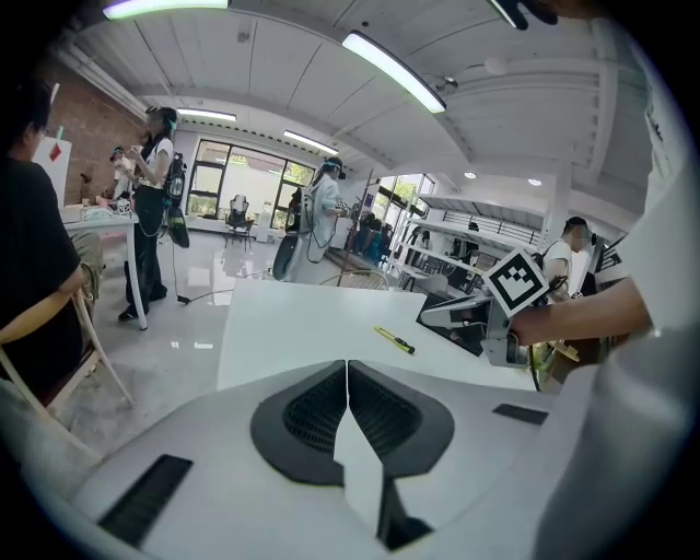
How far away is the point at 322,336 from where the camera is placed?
293mm

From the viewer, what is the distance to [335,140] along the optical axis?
2.738 meters

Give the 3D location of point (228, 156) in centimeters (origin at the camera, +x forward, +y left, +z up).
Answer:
(316.0, 317.4, 331.0)

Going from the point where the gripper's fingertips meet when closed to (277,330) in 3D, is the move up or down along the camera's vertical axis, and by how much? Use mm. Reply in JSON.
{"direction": "down", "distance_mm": 33}

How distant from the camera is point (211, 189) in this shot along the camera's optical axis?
3337 mm

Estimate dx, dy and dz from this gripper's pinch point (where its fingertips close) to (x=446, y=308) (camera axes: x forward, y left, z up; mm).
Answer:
(121, -146, 10)

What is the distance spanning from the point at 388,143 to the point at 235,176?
3.940 meters

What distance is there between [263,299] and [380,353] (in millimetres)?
274

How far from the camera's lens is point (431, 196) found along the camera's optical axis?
213.6 cm

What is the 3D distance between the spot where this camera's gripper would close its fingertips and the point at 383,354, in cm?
20.5

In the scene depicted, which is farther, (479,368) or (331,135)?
(331,135)

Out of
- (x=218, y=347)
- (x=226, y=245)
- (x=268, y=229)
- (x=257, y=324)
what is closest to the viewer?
(x=257, y=324)

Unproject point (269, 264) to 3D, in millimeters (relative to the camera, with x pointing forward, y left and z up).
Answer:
(2839, 1431, 317)

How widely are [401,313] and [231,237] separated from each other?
14.751ft

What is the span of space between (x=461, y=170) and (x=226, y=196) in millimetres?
5433

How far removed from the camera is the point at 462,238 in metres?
2.273

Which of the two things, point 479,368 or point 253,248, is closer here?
point 479,368

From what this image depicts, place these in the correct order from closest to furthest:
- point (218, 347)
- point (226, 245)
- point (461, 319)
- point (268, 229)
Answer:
point (461, 319)
point (218, 347)
point (226, 245)
point (268, 229)

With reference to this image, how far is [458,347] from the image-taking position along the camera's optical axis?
0.373 meters

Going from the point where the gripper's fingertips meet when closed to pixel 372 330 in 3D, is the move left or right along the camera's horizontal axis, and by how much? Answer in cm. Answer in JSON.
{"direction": "right", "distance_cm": 4.7}

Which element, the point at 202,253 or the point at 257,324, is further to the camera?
the point at 202,253

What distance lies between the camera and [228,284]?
5.745 feet

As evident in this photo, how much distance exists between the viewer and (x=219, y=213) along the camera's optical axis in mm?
3669

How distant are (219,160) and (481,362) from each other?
578.3 centimetres

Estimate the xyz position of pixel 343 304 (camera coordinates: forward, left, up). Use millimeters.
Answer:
(443, 10, -63)

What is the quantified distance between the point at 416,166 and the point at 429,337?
3.848 m

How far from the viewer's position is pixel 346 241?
5.519 meters
